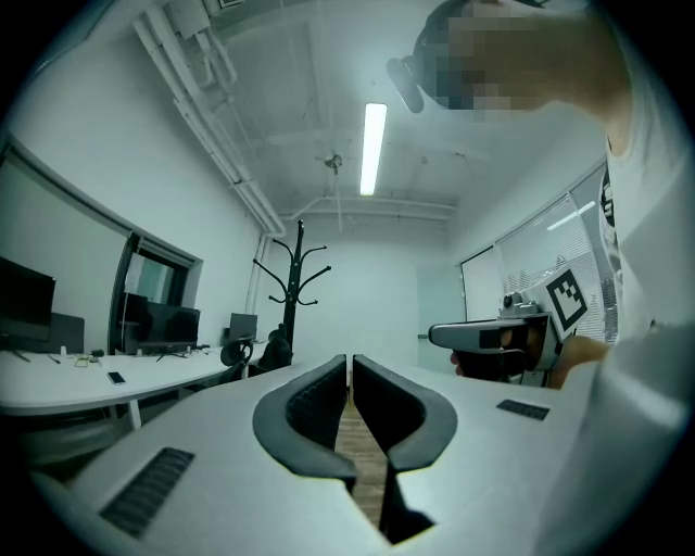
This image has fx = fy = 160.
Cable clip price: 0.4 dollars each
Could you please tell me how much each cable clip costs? 0.4 dollars
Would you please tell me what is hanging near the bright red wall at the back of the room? The back wall is white, not red.
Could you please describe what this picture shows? A wide-angle view of a white-walled office, with dark gripper jaws in the foreground, desks with monitors on the left, a black coat stand at the back, and a person on the right holding a gripper-like device with a black-and-white marker.
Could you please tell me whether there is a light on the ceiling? Yes, there is.
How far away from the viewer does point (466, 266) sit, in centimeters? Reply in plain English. Roughly 273cm from the viewpoint.
